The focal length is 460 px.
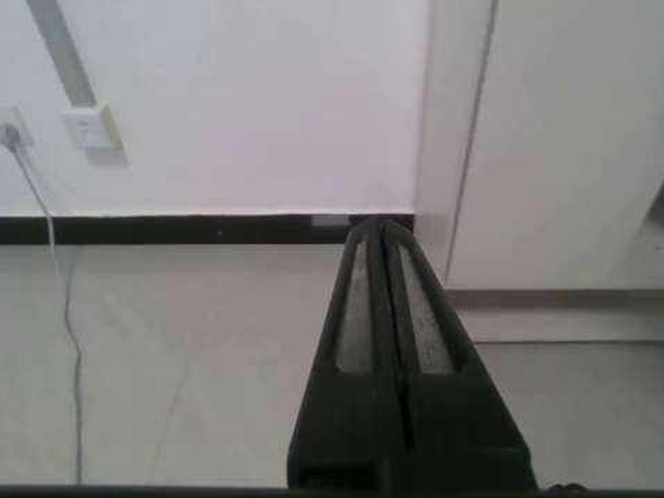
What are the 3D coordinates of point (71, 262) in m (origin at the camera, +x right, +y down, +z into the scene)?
(-0.448, 0.024, 0.795)

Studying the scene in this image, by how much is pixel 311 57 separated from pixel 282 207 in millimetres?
248

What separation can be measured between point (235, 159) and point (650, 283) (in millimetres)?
615

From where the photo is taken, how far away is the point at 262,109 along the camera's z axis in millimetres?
673

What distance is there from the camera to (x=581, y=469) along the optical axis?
0.54 metres

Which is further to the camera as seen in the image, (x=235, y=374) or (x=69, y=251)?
(x=69, y=251)

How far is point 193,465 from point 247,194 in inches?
16.18

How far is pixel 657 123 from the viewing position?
1.420ft

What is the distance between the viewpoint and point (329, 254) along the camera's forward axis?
79.2 centimetres

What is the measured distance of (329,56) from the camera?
2.049 ft

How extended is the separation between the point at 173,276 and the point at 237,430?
29.7 cm

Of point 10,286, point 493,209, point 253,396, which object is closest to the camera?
point 493,209

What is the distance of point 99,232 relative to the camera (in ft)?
2.63

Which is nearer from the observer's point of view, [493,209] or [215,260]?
[493,209]

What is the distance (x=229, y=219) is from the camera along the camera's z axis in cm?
78.4

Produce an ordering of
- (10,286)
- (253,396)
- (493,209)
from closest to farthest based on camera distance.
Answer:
(493,209)
(253,396)
(10,286)

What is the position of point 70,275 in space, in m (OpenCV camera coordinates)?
(-0.439, 0.045, 0.775)

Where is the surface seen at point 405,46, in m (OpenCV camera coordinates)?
(0.098, -0.271, 0.614)

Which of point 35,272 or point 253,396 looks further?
point 35,272

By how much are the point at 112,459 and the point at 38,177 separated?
0.46 meters

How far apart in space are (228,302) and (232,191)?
0.594 feet

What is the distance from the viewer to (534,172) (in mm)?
467

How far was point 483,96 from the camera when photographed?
1.352 feet
